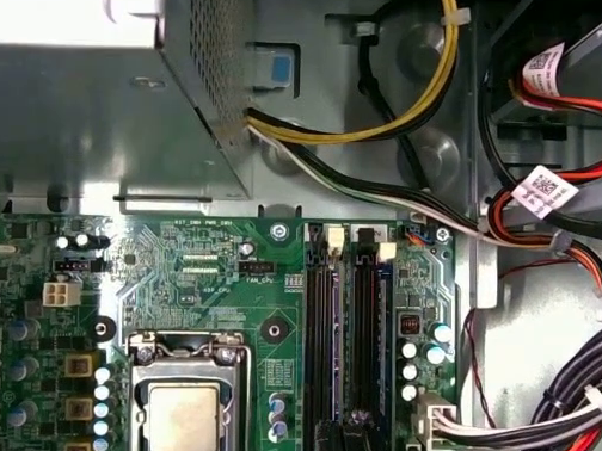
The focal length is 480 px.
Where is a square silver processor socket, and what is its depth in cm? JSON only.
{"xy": [183, 425], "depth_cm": 20.0}
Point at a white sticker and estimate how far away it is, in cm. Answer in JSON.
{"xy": [544, 192], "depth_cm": 14.1}
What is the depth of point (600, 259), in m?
0.188
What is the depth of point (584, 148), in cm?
22.3
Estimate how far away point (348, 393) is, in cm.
20.4
